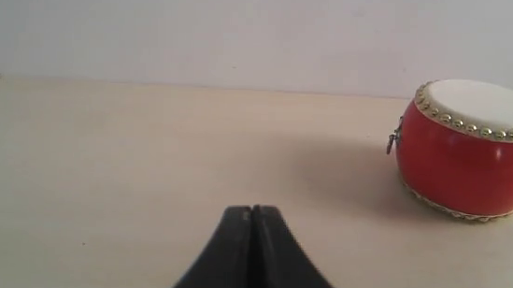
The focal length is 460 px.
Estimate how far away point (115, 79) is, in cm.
70.9
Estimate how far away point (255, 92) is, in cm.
70.8
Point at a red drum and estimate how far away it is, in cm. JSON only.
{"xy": [474, 148], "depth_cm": 41.1}
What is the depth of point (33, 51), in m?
0.689
